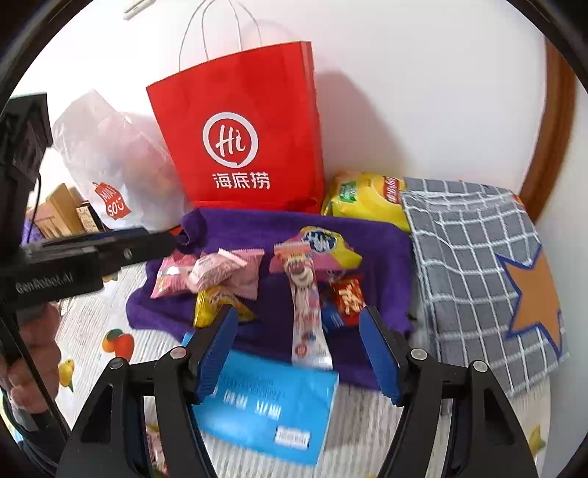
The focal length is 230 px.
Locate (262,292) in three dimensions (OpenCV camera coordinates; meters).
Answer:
(-0.047, 0.055, 0.287)

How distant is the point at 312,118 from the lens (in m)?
0.232

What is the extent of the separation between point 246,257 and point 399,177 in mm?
313

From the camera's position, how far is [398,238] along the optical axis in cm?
28.5

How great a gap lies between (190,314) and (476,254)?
40.8 centimetres

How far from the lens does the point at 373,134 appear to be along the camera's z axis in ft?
1.107

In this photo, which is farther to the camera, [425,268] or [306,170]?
[306,170]

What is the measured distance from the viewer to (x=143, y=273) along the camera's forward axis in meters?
0.331

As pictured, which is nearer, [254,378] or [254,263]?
[254,378]

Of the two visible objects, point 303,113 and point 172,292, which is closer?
point 303,113

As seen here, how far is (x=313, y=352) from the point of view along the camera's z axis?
0.603 feet

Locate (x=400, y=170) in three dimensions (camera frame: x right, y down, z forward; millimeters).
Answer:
(190, -149, 376)

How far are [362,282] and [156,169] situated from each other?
0.382 m

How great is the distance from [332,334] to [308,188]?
0.624 feet

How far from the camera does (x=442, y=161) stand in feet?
1.112

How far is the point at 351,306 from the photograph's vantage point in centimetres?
24.1

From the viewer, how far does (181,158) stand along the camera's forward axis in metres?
0.299

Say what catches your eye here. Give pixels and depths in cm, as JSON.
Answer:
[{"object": "blue pack", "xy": [272, 405], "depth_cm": 14.8}, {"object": "small red packet", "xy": [347, 294], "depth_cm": 24.9}, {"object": "grey checked cloth", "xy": [474, 235], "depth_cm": 26.8}, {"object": "long bear-print stick", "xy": [307, 305], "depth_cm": 20.0}, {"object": "red paper bag", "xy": [239, 147], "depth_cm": 27.3}, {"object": "purple towel", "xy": [379, 250], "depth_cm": 29.1}]
